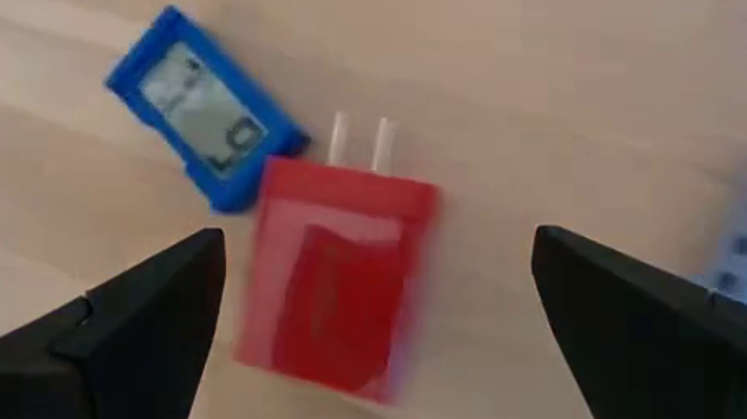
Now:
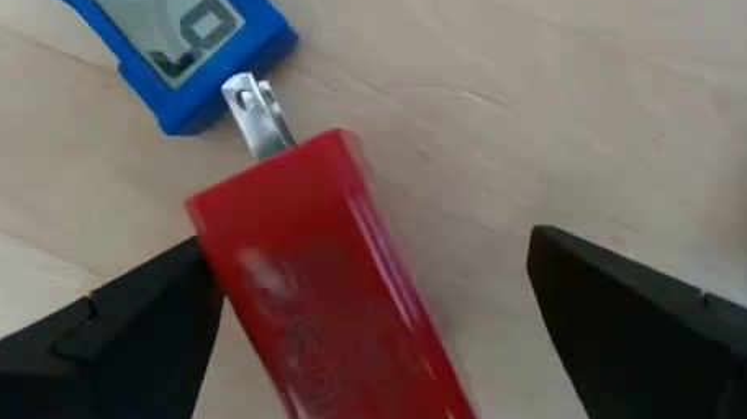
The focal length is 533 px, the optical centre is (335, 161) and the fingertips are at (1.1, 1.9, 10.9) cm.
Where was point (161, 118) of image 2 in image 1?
[213, 200]
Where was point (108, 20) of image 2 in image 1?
[178, 136]
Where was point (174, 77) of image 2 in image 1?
[221, 172]
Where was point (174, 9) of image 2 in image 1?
[221, 126]
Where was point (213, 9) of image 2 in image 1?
[247, 124]
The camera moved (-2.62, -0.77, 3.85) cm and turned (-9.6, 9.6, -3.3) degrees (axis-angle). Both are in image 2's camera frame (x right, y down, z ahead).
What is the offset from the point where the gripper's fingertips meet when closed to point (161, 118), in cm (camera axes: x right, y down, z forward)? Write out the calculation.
Match in image 1: (213, 200)
Lens distortion: small
Without the rotation = (213, 200) rotated by (9.6, -9.6, 3.3) degrees = (114, 100)
Disparity in x = 114 - 161 = -47 px
Pixels from centre = 114 - 335 = -221 px
Depth = (focal length * move right - pixels from centre * move ahead) / disparity = (533 * (-2.62) - (-221) * 3.85) / (-47) = (-1396.46 - (-850.85)) / (-47) = -545.61 / (-47) = 11.6 cm
Right of the camera = (x - centre x) * depth / focal length = (161 - 335) * 11.6 / 533 = -3.8 cm
Down from the camera = (y - centre y) * depth / focal length = (118 - 161) * 11.6 / 533 = -0.9 cm
Offset = (right, down, depth) - fingertips = (-3.8, -0.9, 11.6) - (1.1, 1.9, 10.9) = (-4.9, -2.8, 0.7) cm
Between the fingers? no
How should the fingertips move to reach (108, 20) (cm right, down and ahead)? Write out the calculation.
Match in image 1: (178, 136)
Lens distortion: small
Without the rotation = (178, 136) rotated by (9.6, -9.6, 3.3) degrees = (74, 27)
Disparity in x = 74 - 108 = -34 px
Pixels from centre = 74 - 335 = -261 px
Depth = (focal length * move right - pixels from centre * move ahead) / disparity = (533 * (-2.62) - (-261) * 3.85) / (-34) = (-1396.46 - (-1004.85)) / (-34) = -391.61 / (-34) = 11.5 cm
Right of the camera = (x - centre x) * depth / focal length = (108 - 335) * 11.5 / 533 = -4.9 cm
Down from the camera = (y - centre y) * depth / focal length = (20 - 161) * 11.5 / 533 = -3.0 cm
Offset = (right, down, depth) - fingertips = (-4.9, -3.0, 11.5) - (1.1, 1.9, 10.9) = (-6.0, -4.9, 0.6) cm
Between the fingers? no
